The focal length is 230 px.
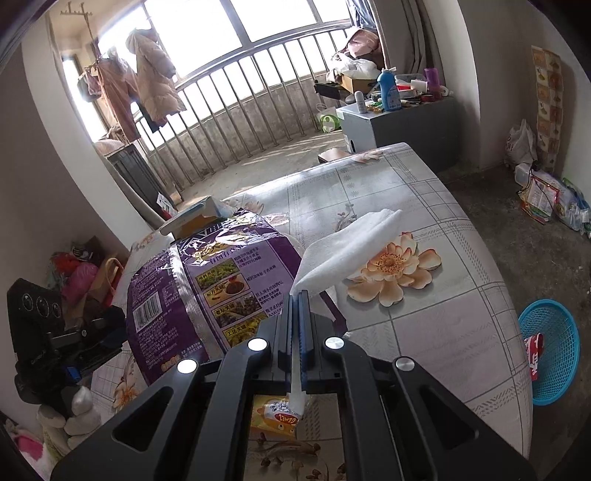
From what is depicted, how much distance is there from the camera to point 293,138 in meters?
2.203

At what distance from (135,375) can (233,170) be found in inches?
86.47

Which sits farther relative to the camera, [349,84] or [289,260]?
[349,84]

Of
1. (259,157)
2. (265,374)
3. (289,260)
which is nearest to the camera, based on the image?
(265,374)

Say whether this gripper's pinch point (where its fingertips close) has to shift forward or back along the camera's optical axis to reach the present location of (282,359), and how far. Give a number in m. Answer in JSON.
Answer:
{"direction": "back", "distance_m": 0.056}

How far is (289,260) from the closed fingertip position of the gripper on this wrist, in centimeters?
5.5

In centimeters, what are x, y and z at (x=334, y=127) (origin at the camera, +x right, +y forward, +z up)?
(40.0, 196.5, 113.0)

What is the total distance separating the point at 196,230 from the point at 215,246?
0.056m

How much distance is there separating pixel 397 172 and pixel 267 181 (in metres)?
1.424

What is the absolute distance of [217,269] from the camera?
0.180 metres

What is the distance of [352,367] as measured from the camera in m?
0.063

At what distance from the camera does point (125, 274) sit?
0.454 metres

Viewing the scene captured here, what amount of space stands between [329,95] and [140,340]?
1867 mm

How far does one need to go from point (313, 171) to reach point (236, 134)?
205.6 centimetres

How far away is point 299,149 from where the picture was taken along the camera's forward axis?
1.910 metres

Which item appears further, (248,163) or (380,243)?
(248,163)

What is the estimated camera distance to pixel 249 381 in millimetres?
60

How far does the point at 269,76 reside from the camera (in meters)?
1.737

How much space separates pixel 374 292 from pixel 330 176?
0.823 ft

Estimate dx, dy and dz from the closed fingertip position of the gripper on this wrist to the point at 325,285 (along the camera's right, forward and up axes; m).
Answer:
(0.017, 0.001, 0.013)

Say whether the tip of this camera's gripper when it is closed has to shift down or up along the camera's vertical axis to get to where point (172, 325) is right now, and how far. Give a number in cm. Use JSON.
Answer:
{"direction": "down", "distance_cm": 2.6}

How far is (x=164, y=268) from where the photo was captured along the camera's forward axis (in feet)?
0.641

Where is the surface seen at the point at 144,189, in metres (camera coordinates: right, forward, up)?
(-1.140, 1.431, 0.423)

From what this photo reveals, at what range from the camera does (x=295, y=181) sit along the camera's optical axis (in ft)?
1.394

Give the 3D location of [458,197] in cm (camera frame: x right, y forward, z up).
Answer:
(79.7, 87.0, 23.2)

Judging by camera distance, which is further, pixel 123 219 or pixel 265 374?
pixel 123 219

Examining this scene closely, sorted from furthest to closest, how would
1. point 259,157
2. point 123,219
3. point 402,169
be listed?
point 259,157, point 123,219, point 402,169
